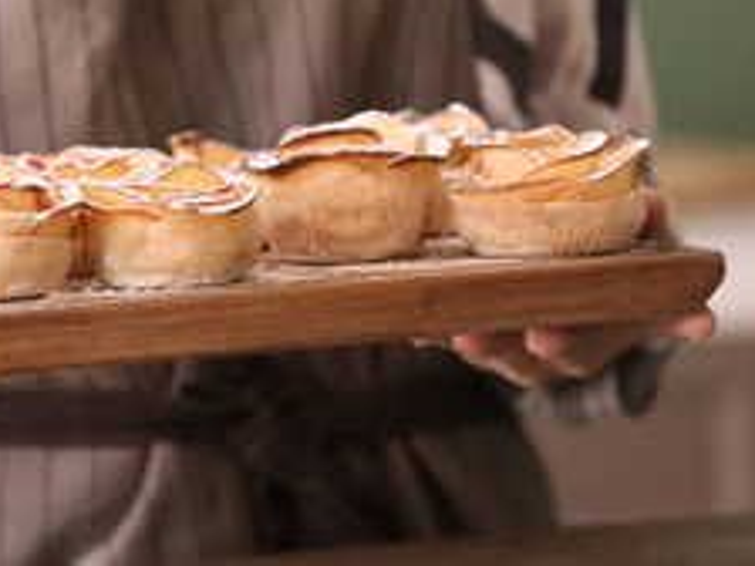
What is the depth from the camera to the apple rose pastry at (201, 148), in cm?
142.7
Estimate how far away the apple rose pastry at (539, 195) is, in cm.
131.3
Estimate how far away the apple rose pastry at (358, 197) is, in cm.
133.7
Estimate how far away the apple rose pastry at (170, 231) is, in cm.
128.1
